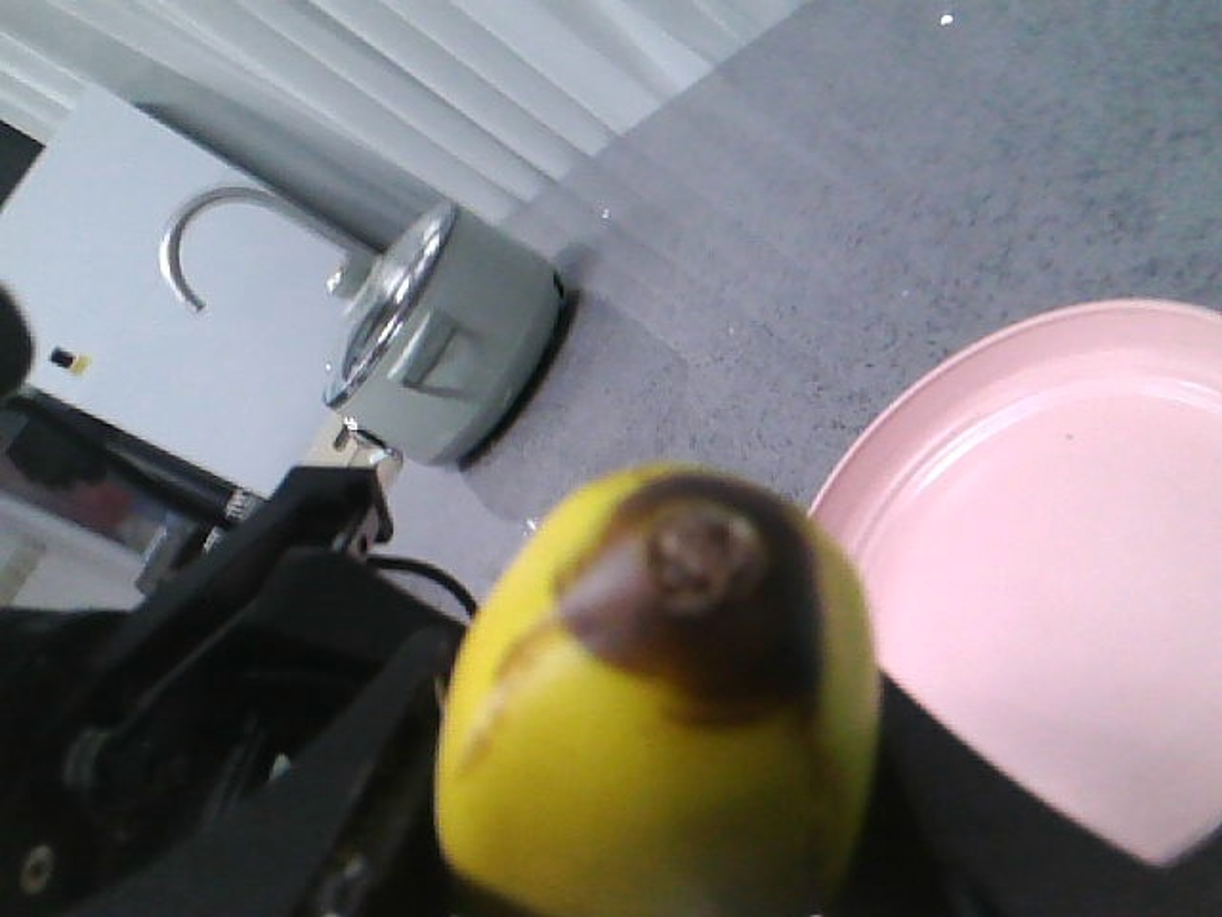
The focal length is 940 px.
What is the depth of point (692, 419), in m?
0.583
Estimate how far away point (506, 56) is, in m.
1.062
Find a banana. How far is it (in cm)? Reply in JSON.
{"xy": [659, 730], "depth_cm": 6.6}
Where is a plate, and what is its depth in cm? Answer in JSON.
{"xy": [1024, 511], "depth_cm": 32.8}
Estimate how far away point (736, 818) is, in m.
0.066
